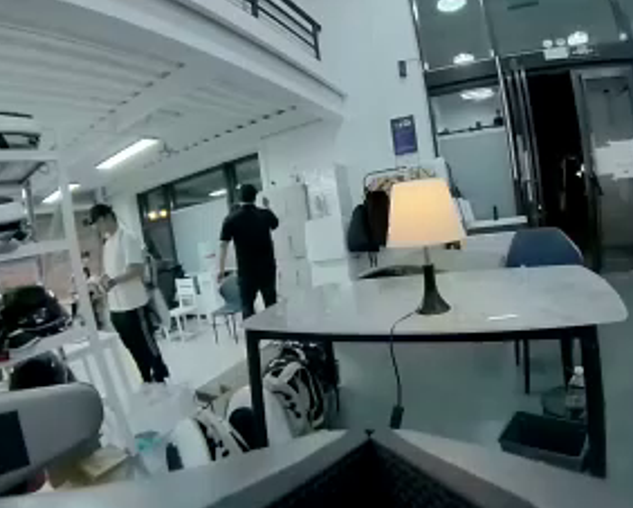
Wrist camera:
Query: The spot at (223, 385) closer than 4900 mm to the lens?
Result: yes
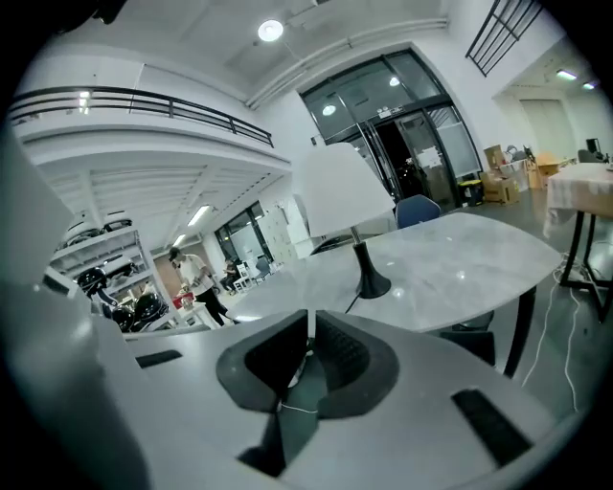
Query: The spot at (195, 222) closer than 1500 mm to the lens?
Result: no
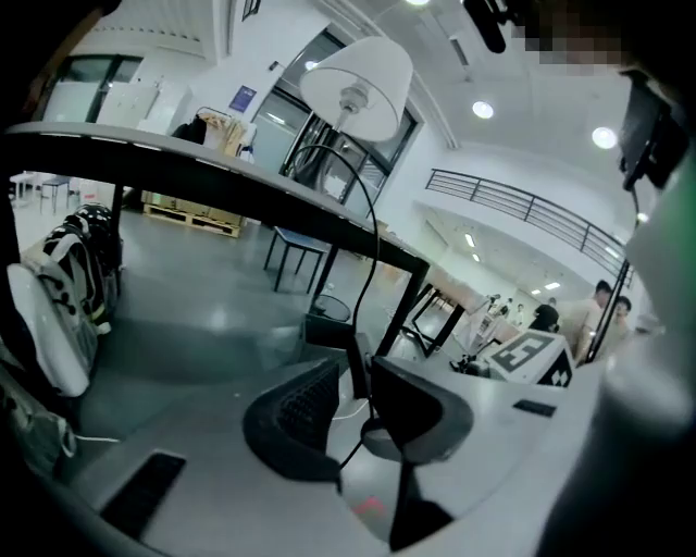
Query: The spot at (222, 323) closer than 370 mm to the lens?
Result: no
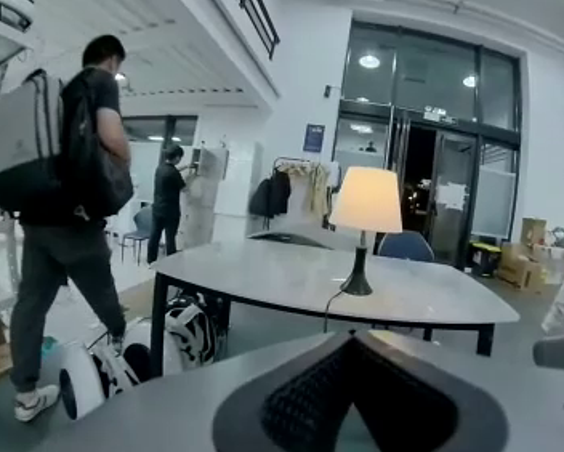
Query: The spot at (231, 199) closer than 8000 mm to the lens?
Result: yes
